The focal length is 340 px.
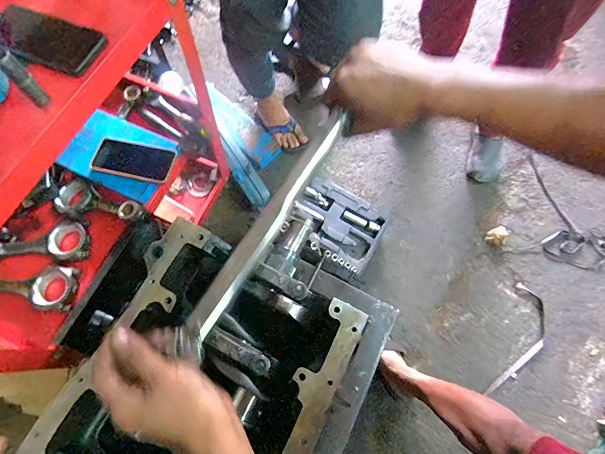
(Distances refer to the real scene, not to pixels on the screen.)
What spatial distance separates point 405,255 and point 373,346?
0.474m

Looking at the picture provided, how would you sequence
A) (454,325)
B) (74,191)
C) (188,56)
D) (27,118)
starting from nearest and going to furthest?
1. (27,118)
2. (188,56)
3. (74,191)
4. (454,325)

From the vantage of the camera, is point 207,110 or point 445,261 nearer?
point 207,110

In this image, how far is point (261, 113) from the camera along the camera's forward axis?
1.257 meters

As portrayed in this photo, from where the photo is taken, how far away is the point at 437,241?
1.153m

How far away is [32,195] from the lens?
2.382ft

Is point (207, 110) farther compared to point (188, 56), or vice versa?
point (207, 110)

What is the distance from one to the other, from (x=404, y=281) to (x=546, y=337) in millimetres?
471

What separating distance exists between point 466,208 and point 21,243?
4.222ft

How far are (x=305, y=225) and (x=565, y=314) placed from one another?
1.090 meters

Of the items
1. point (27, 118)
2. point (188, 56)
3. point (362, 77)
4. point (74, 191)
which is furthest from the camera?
point (74, 191)

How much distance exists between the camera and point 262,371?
1.329 ft

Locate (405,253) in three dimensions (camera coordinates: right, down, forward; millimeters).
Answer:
(334, 86, 1133)

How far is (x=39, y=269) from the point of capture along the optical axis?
2.191ft

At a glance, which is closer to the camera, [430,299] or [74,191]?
[74,191]

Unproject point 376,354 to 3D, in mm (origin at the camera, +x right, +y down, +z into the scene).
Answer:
(154, 268, 722)

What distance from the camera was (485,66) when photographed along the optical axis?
4.801 ft

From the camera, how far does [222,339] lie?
0.410 meters

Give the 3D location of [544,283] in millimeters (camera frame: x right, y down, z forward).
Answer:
(803, 187, 1173)

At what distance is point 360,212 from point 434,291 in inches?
13.60

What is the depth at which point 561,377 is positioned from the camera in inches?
41.99

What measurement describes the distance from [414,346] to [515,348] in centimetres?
31.7

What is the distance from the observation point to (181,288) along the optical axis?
434 mm
